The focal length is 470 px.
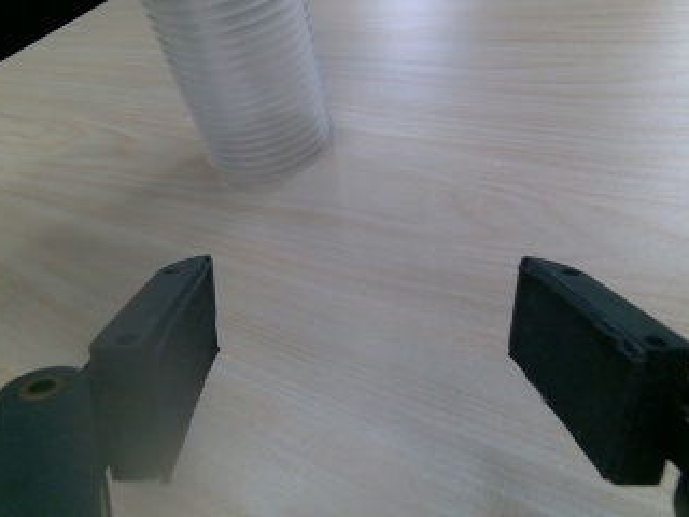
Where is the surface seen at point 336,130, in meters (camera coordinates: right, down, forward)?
(-0.004, -0.070, 0.257)

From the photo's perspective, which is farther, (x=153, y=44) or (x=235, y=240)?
(x=153, y=44)

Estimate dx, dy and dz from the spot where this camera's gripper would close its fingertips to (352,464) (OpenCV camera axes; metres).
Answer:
(-0.001, 0.053, 0.023)

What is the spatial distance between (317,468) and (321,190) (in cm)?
12.8

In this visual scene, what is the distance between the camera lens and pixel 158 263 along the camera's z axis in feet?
0.68

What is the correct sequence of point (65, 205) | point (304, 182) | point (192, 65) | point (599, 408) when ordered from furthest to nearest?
point (65, 205), point (304, 182), point (192, 65), point (599, 408)

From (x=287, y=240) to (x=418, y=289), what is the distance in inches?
2.49

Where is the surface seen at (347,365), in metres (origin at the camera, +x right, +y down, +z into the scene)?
(0.001, 0.036, 0.158)

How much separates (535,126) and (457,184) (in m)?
0.06

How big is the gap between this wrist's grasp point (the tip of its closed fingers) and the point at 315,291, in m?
0.07

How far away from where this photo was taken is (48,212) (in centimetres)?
25.2

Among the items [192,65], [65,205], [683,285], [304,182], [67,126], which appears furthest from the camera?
[67,126]

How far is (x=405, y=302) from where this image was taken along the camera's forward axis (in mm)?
171

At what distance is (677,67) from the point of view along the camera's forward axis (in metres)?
0.24

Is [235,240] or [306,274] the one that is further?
[235,240]

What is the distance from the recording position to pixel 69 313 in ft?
0.64

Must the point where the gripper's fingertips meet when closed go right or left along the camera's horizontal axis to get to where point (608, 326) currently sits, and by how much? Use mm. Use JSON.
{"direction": "right", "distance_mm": 38}

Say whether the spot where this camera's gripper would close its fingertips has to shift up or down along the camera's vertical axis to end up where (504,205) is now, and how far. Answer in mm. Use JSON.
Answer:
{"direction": "up", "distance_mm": 28}

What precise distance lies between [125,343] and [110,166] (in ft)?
0.80

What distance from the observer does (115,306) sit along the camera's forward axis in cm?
19.3

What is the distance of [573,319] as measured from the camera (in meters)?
0.08

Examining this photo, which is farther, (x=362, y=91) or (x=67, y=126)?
(x=67, y=126)

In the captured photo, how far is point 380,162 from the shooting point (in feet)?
0.76

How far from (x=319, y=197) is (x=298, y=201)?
0.01m

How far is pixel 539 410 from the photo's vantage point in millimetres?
138

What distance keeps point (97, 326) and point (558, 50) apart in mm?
285

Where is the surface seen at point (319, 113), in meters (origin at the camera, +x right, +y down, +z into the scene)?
(-0.013, -0.073, 0.235)
